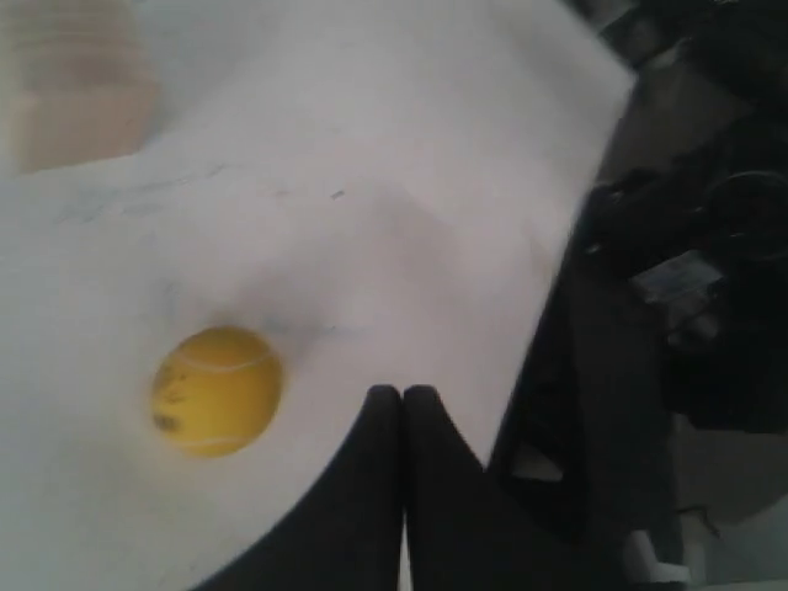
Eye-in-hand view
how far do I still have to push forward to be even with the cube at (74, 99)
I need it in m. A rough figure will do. 0.20 m
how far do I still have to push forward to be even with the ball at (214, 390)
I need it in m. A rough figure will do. 0.13 m
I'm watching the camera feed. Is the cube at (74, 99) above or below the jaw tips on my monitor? above
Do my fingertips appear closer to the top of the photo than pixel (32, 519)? yes
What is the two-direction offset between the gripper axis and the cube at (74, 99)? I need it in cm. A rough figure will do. left: 15 cm, up: 5 cm
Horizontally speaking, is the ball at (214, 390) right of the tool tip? no
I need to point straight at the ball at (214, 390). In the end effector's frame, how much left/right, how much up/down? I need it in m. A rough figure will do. left: 0.08 m, down: 0.07 m
